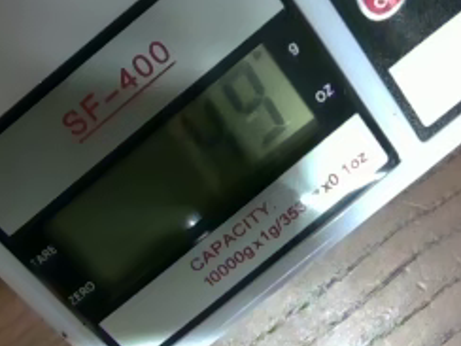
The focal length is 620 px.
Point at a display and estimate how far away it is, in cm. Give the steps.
Pixel: (182, 165)
Edge pixels: (84, 263), (293, 87)
Apparent size = √((293 - 84)² + (263 - 87)²) = 273 px
True size ≈ 5.1 cm
Depth = focal length · true size / apparent size = 620 · 5.1 / 273 = 11.6 cm
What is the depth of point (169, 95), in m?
0.109
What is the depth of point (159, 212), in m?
0.115
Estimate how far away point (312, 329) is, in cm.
14.3
